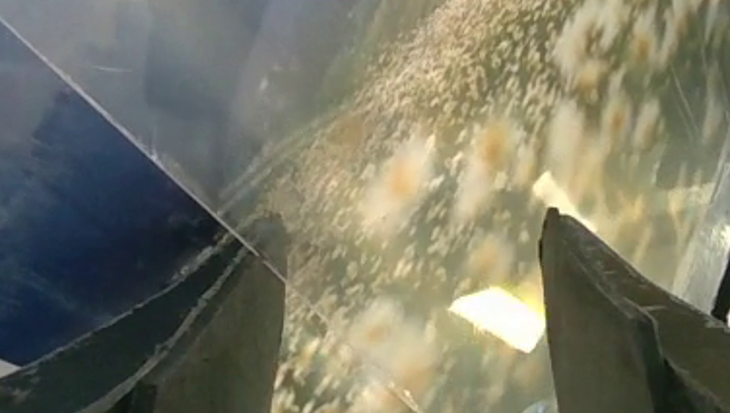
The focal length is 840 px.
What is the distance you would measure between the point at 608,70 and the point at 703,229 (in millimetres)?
111

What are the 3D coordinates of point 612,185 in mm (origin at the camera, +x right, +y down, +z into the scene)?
(76, -7, 254)

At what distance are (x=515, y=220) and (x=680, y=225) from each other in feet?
0.364

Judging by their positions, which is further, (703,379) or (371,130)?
(371,130)

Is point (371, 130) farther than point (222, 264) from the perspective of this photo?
Yes

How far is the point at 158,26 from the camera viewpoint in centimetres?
13.4

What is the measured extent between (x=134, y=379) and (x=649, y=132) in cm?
22.2

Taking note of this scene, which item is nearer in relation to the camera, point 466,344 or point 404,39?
point 404,39

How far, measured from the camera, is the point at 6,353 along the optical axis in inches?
5.08

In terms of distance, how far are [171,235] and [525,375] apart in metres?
0.127

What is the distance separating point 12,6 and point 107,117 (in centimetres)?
2.2

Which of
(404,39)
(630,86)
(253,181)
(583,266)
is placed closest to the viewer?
(583,266)

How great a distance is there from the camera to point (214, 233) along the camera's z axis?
0.493 ft

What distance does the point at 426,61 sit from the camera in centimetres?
18.1

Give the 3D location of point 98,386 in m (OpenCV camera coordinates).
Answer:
(-0.024, 0.016, 0.081)

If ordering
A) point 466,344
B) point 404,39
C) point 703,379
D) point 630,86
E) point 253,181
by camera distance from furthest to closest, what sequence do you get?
point 630,86
point 466,344
point 404,39
point 253,181
point 703,379

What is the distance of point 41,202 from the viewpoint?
12.7cm

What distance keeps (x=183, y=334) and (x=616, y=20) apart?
18.5 cm

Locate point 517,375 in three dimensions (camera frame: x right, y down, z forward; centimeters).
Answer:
(4.2, 4.6, 23.3)

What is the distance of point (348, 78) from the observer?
165 mm

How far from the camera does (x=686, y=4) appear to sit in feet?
0.894

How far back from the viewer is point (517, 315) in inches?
8.94

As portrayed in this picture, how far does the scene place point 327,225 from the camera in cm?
17.0
